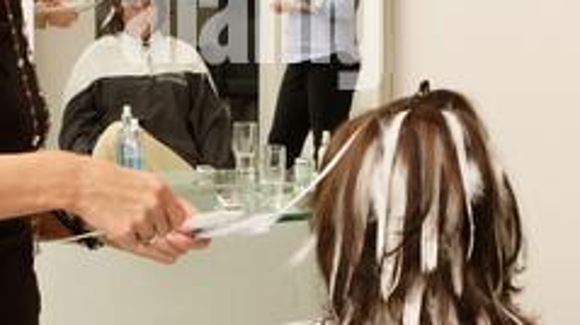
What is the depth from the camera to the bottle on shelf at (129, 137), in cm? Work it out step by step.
Opposite edges: (131, 106), (131, 168)
Actual span parallel to the image plane ~ 11.9 cm
Span in the image = 168 - 106 = 62 px
Focal length ~ 1180 px
Depth = focal length * actual span / span in the image = 1180 * 11.9 / 62 = 226.5 cm
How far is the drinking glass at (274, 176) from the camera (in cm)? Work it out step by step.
Opposite edges: (272, 144), (272, 208)
Actual span parallel to the image plane ~ 12.5 cm
Span in the image = 208 - 144 = 64 px
Depth = focal length * actual span / span in the image = 1180 * 12.5 / 64 = 230.5 cm
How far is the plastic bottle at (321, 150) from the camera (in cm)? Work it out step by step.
Opposite edges: (327, 130), (316, 168)
Actual span parallel to the image plane ~ 7.8 cm
Span in the image = sqrt((327 - 316)**2 + (168 - 130)**2) = 40 px
Depth = focal length * actual span / span in the image = 1180 * 7.8 / 40 = 230.1 cm
